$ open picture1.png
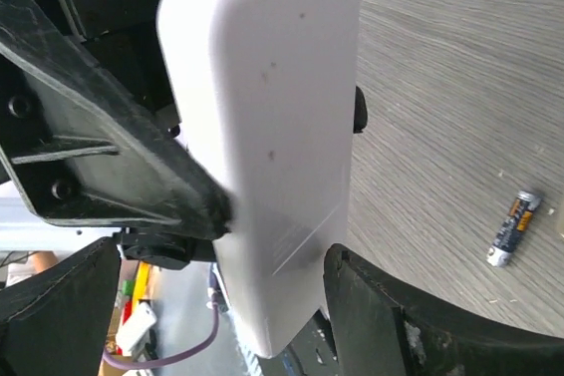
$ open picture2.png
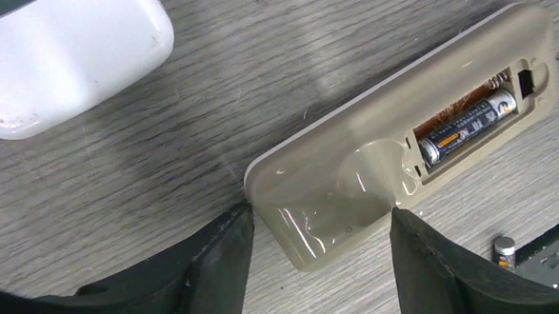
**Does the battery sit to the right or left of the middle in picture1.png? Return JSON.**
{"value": "right"}

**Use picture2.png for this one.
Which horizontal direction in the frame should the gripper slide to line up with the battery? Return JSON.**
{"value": "right"}

